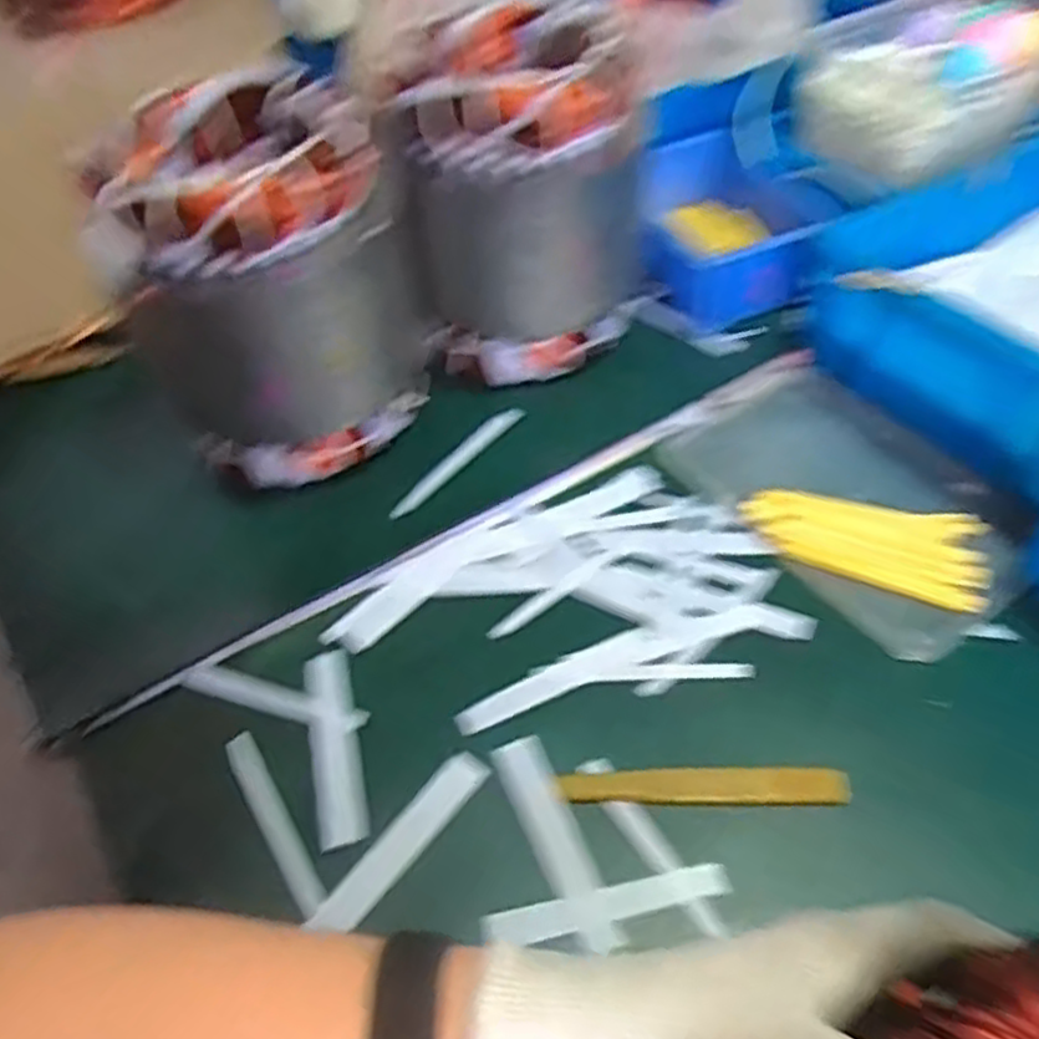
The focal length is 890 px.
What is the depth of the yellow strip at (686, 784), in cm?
38.6
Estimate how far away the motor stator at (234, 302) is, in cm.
47.3
